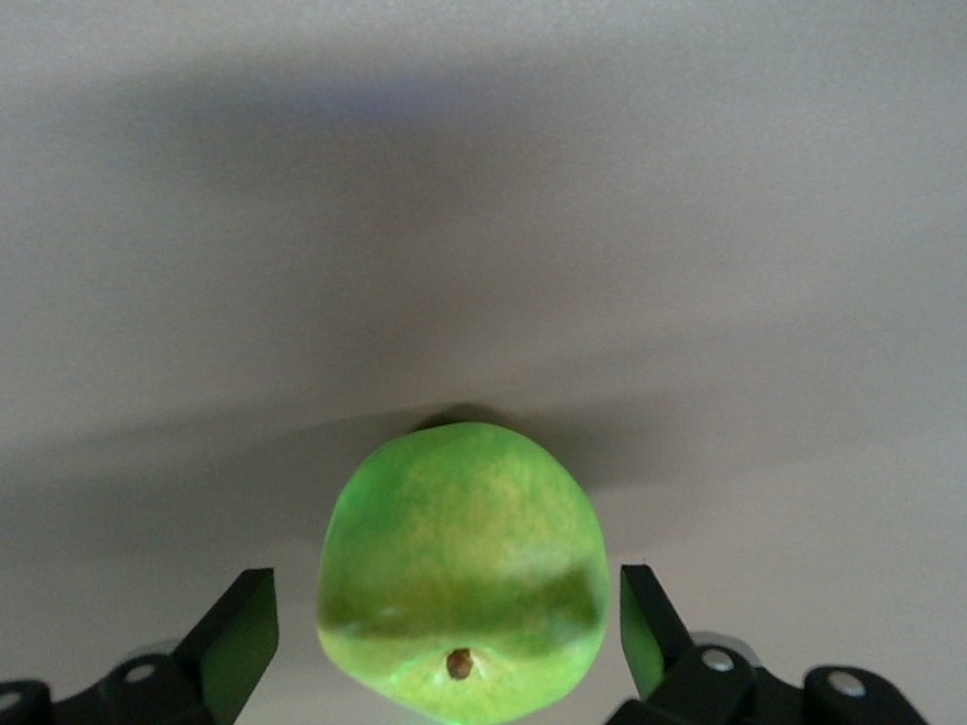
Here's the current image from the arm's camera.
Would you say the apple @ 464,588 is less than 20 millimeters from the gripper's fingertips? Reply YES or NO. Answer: NO
